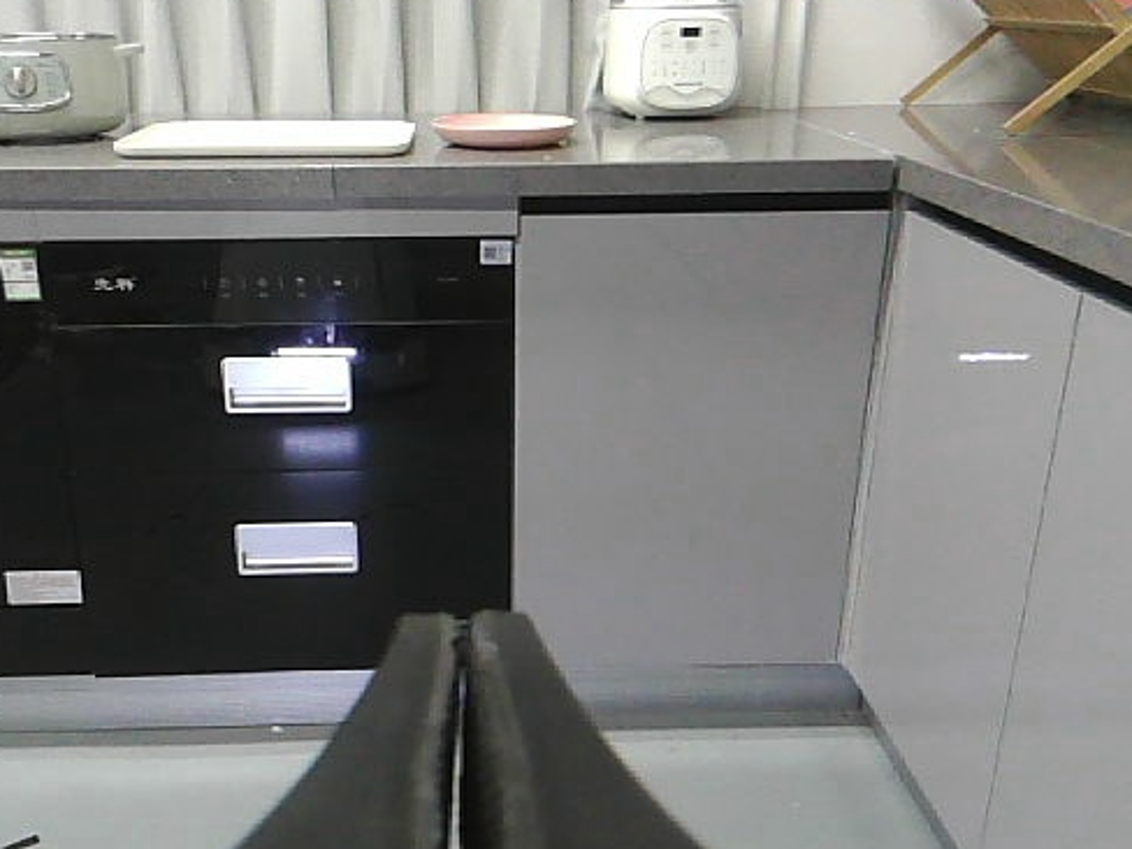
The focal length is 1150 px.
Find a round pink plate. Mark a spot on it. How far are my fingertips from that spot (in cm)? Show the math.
Where the fingertips would meet: at (471, 699), depth ≈ 12.0 cm
Round pink plate: at (474, 133), depth ≈ 148.3 cm
Ahead = object depth − fingertip depth = 148.3 − 12.0 = 136.3 cm
Right of the fingertips ≈ 0.4 cm
Down from the fingertips ≈ -39.0 cm
Distance = √(ahead² + right² + down²) = √(136.3² + 0.4² + (-39.0)²) = 141.8 cm
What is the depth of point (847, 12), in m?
1.933
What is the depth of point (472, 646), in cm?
10.7
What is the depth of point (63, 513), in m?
1.535
